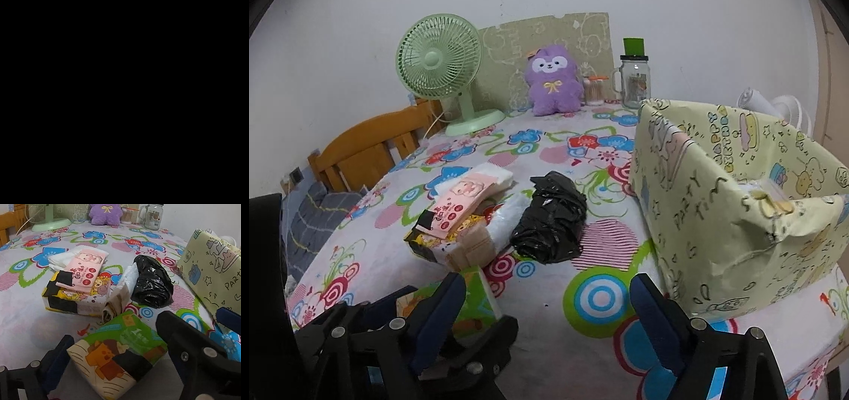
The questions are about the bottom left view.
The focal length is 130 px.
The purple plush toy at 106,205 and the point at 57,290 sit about 47.6 cm from each other.
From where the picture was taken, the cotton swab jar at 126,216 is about 51.5 cm away.
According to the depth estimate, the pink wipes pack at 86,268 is 15.3 cm from the camera.
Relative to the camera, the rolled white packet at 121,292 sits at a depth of 13.6 cm.
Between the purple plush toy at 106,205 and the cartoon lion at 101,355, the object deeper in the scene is the purple plush toy.
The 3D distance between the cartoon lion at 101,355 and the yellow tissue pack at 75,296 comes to 6.7 cm.
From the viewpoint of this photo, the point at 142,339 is 10.6 cm away.
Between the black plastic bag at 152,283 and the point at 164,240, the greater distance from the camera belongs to the point at 164,240.
